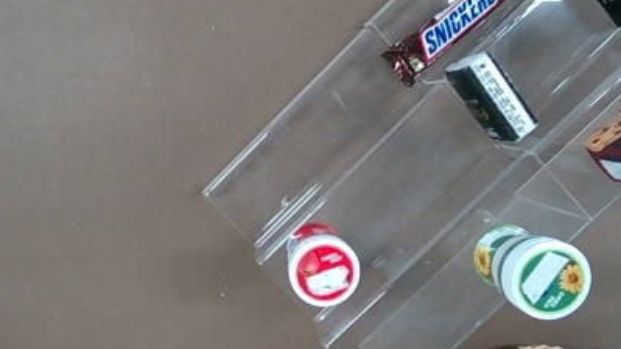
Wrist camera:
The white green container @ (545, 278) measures 4.8 cm across.
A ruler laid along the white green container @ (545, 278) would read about 8.1 cm.
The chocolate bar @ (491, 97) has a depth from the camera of 43.1 cm.
